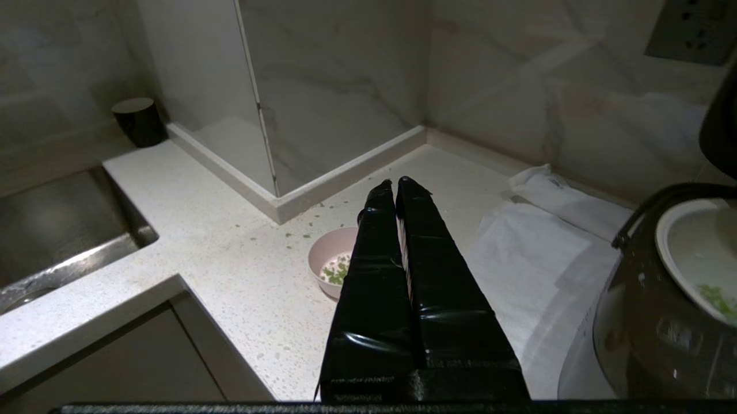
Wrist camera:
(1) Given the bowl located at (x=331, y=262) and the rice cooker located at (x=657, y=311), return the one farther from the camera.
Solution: The bowl
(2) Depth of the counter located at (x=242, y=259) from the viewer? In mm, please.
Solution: 597 millimeters
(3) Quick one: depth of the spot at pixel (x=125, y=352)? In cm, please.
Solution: 58.4 centimeters
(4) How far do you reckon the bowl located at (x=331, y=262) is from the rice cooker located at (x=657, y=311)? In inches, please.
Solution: 16.6 inches
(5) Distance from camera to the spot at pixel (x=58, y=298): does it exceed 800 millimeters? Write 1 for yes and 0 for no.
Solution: 0
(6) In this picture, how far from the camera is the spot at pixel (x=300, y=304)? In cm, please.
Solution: 52.4 centimeters
